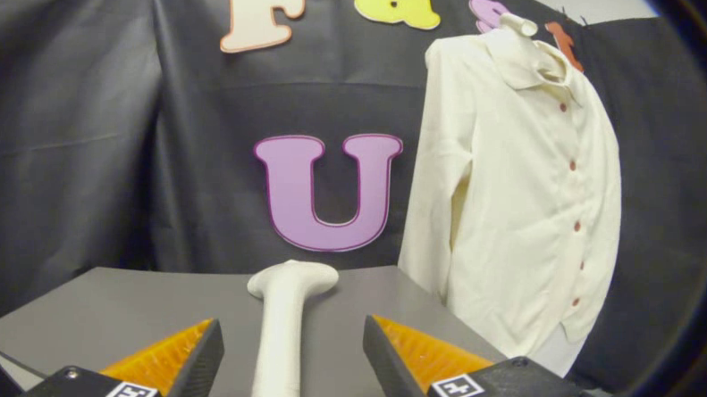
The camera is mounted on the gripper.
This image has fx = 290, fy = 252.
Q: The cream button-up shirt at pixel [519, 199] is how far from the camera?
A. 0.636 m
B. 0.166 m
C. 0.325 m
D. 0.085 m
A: C
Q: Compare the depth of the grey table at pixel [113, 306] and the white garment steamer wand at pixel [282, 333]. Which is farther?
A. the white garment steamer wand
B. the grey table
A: B
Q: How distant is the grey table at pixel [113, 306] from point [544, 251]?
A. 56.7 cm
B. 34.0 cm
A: A
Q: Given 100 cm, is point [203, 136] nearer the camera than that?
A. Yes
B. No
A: A
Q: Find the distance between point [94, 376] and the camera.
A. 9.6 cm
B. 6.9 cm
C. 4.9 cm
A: C
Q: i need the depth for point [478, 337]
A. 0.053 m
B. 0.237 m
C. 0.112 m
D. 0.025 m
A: B
